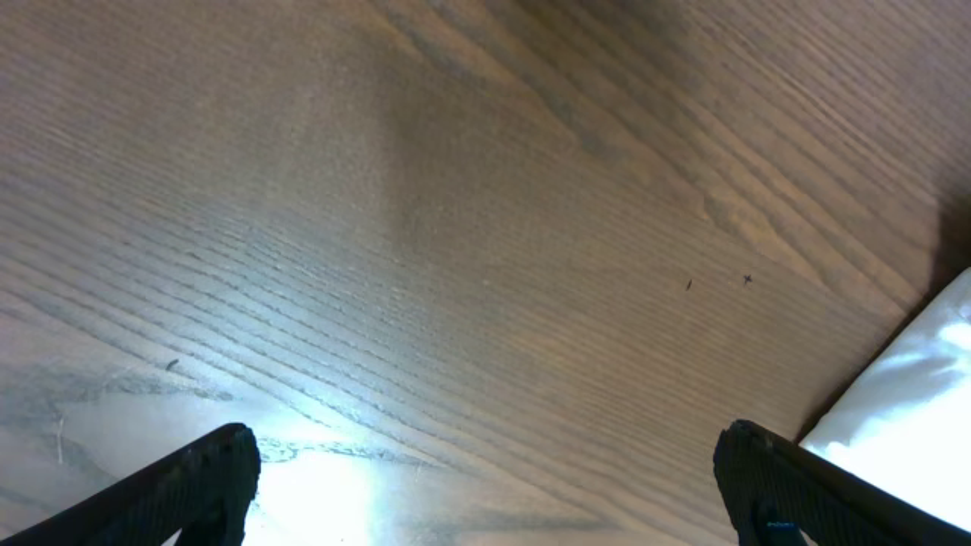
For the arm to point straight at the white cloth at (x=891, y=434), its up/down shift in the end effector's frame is 13.4 centimeters down.
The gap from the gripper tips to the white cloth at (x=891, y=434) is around 30.3 centimeters.
